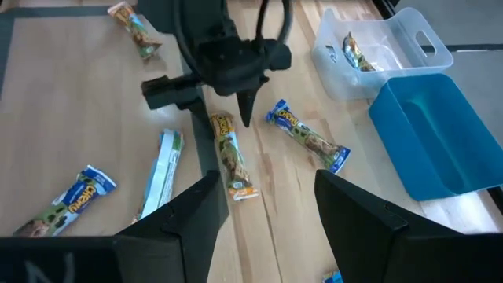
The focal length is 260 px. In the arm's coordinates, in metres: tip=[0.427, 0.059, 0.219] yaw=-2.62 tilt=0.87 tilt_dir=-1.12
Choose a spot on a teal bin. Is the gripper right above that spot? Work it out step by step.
Teal bin: at (441, 145)
Going straight down, the gripper lands at: (241, 247)
Error right in the picture ≈ 0.335 m
Error up in the picture ≈ 0.165 m
Picture right, in the arm's axes = (cos(yaw), sin(yaw)) = (cos(-2.62), sin(-2.62)) = (-0.867, -0.498)
Picture up, in the arm's axes = (-sin(yaw), cos(yaw)) = (0.498, -0.867)
Move = error right × picture right + error up × picture up = 0.335 × (-0.867, -0.498) + 0.165 × (0.498, -0.867) = (-0.208, -0.310) m
Target = tip + move = (0.427, 0.059) + (-0.208, -0.310) = (0.219, -0.251) m
Distance to move = √((-0.208)² + (-0.310)²) = 0.373 m
Lined up (within 0.02 m)? 0.373 ≥ 0.02, so no
